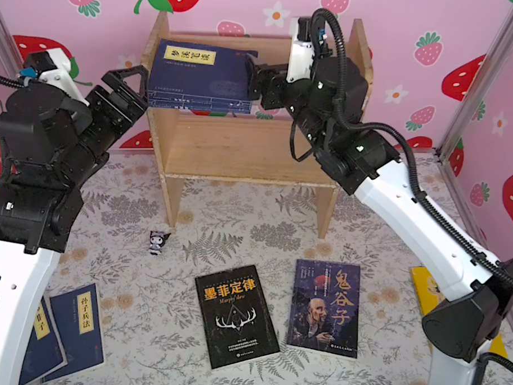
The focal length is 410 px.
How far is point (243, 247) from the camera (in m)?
1.032
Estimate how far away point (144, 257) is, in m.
1.012
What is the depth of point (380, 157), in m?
0.541
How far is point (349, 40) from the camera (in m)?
0.836
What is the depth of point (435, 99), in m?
1.146
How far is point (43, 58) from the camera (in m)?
0.518
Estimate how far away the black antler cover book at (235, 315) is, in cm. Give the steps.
Opposite edges: (224, 269), (246, 361)
Actual size ≈ 20.6 cm
Size in pixels = √((246 - 224)² + (361 - 269)²) = 95 px
Depth = focal length × actual size / size in pixels = 410 × 20.6 / 95 = 88.9 cm
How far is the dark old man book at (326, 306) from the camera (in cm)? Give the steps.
Opposite edges: (321, 352), (330, 260)
Actual size ≈ 20.8 cm
Size in pixels = √((330 - 321)² + (352 - 260)²) = 92 px
Depth = focal length × actual size / size in pixels = 410 × 20.8 / 92 = 92.7 cm
